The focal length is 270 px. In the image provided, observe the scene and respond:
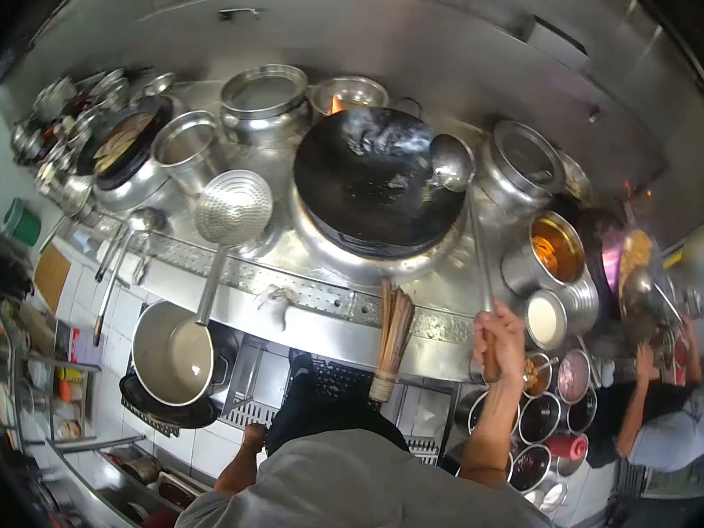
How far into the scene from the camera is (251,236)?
28.28 inches

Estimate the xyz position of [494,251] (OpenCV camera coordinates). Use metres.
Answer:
(0.466, -0.037, 0.802)

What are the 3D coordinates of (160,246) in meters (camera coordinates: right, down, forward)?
(-0.608, -0.050, 0.702)

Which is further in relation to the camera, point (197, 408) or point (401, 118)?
point (197, 408)

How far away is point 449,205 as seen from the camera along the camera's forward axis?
0.718 m

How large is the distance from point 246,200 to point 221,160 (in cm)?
23.8

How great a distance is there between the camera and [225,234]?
0.703 m

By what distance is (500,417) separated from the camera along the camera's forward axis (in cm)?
34.0

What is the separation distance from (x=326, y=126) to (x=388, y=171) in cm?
22.7

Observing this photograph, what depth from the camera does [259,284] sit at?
27.66 inches

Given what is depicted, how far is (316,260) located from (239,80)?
693 mm

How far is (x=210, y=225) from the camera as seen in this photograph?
2.278 ft

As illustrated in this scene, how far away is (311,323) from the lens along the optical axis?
64.1 cm

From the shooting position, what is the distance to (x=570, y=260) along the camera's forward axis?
0.604 m

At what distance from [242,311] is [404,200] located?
0.509 m

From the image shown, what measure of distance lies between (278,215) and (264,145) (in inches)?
11.53

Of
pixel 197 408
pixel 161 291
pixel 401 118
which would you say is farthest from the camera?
pixel 197 408

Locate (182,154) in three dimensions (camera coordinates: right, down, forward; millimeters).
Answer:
(-536, -336, 678)

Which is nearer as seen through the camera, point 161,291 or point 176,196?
point 161,291

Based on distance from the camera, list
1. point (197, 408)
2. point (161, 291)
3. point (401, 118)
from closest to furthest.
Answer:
point (161, 291)
point (401, 118)
point (197, 408)

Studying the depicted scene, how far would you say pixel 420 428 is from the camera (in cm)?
121.1

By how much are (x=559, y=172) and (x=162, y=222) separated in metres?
1.408
